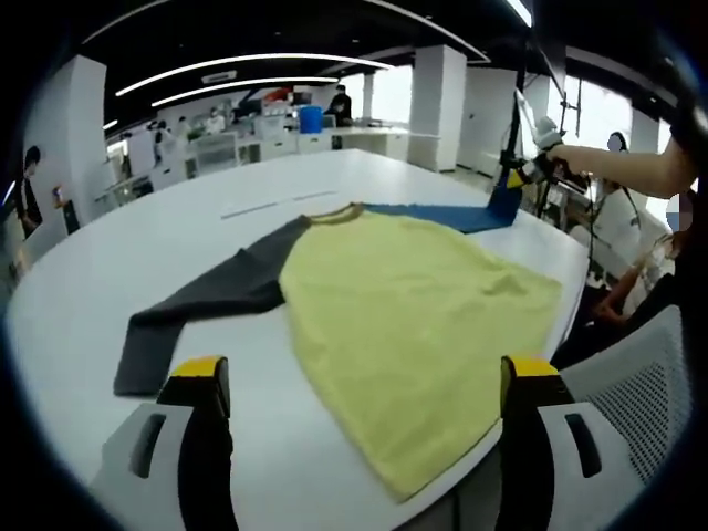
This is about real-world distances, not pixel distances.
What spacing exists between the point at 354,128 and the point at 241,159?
1.934 m

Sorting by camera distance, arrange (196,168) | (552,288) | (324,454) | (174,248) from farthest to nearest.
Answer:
(196,168) → (174,248) → (552,288) → (324,454)

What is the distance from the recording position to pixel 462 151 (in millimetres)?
4468

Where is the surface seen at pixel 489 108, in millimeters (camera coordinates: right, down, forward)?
(2566, -3104, 3544)

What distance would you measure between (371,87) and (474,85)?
2.768 metres

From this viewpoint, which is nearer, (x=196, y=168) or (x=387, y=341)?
(x=387, y=341)

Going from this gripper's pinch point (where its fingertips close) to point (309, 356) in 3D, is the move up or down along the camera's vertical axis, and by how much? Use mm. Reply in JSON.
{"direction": "down", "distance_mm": 39}

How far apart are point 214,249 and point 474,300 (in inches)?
16.27

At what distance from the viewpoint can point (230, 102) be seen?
4493mm

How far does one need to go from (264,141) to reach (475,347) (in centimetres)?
250.2

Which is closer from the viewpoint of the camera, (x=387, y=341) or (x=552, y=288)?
(x=387, y=341)

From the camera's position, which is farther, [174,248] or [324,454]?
[174,248]

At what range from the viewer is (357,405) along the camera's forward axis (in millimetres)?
168

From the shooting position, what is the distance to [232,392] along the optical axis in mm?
164

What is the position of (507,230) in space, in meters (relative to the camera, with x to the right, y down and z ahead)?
(0.327, -0.070, 0.462)

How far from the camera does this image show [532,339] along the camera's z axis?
0.220 m

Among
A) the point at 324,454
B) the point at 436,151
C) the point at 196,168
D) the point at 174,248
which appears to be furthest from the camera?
the point at 436,151

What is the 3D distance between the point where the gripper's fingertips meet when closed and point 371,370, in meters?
0.088

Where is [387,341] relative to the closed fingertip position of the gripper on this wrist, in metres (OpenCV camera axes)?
(0.027, 0.029, 0.101)

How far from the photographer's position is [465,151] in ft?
14.521

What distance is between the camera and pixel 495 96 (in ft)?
10.890

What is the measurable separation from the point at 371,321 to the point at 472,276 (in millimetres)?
173

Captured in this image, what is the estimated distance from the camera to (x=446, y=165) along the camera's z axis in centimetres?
420.6

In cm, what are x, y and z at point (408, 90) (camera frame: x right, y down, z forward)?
(102.8, -389.9, 426.2)

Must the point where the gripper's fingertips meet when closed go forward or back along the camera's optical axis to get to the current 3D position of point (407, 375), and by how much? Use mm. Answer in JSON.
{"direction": "forward", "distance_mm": 69}

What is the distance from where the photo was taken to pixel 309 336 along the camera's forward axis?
22.2 cm

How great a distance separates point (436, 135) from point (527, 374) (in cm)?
461.7
